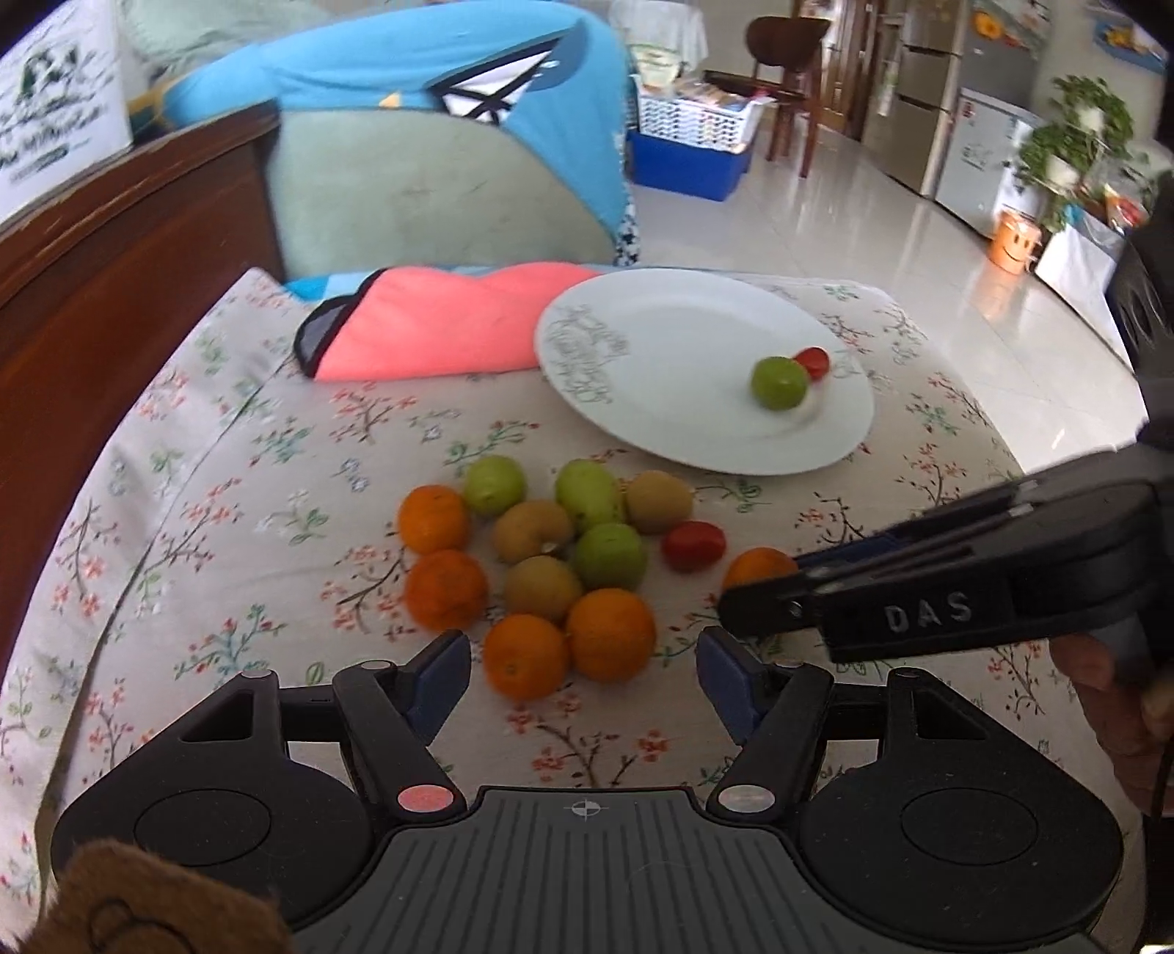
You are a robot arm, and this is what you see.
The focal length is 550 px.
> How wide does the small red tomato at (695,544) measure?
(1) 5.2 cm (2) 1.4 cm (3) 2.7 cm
(3)
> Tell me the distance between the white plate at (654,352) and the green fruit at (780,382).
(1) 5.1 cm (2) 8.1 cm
(2)
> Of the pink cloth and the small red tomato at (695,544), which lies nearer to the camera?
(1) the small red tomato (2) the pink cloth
(1)
